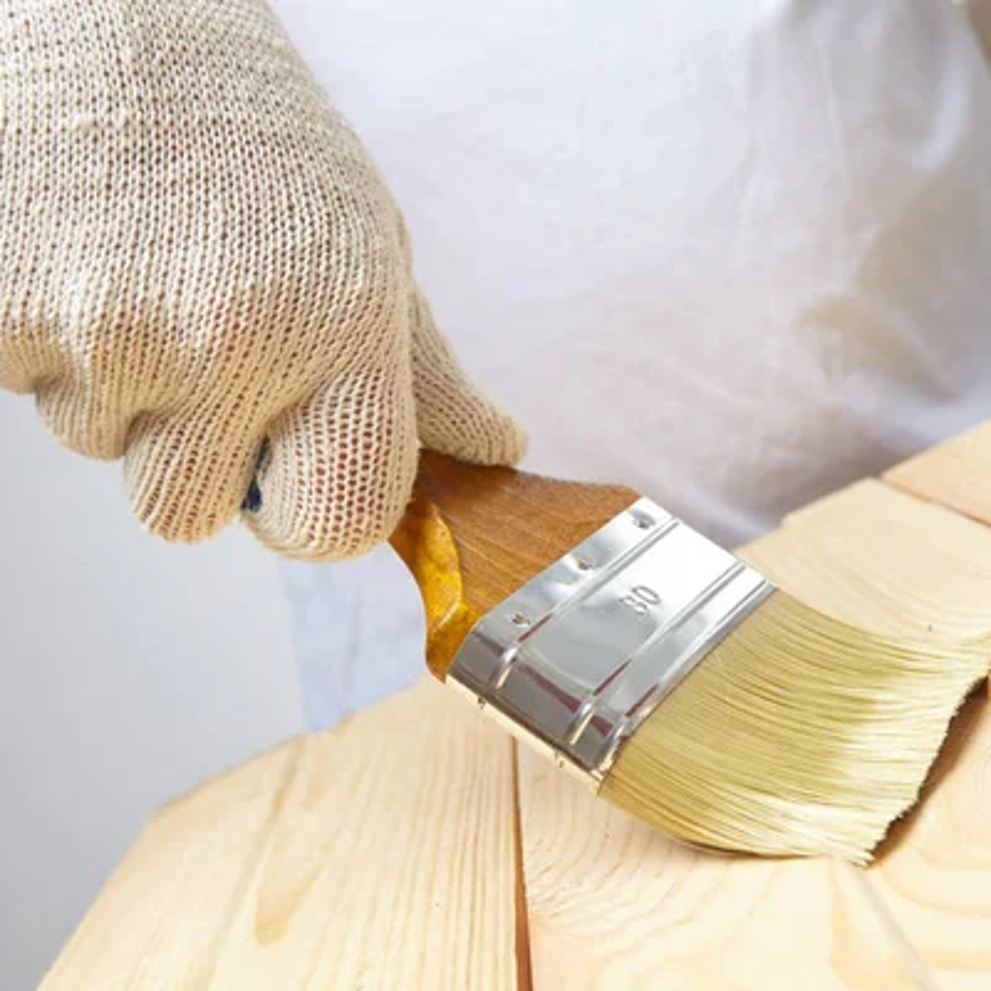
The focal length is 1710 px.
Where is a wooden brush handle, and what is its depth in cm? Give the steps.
Position in the image: (489, 538)
Edges: (419, 583), (618, 486)
Apparent size = sqrt((618 - 419)^2 + (583 - 486)^2) = 221 px
Actual size ≈ 6.0 cm
Distance = focal length * actual size / apparent size = 1710 * 6.0 / 221 = 46.4 cm
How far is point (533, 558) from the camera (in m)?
0.454
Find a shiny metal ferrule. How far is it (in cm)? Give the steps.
Position in the image: (605, 637)
Edges: (494, 717), (722, 548)
Apparent size = sqrt((722 - 494)^2 + (717 - 548)^2) = 284 px
Actual size ≈ 7.2 cm
Distance = focal length * actual size / apparent size = 1710 * 7.2 / 284 = 43.4 cm
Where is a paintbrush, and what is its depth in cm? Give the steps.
Position in the image: (675, 667)
Edges: (397, 528), (917, 786)
Apparent size = sqrt((917 - 397)^2 + (786 - 528)^2) = 580 px
Actual size ≈ 14.7 cm
Distance = focal length * actual size / apparent size = 1710 * 14.7 / 580 = 43.3 cm
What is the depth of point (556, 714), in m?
0.418
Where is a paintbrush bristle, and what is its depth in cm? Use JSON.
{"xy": [798, 737], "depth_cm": 42.8}
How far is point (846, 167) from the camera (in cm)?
65.2
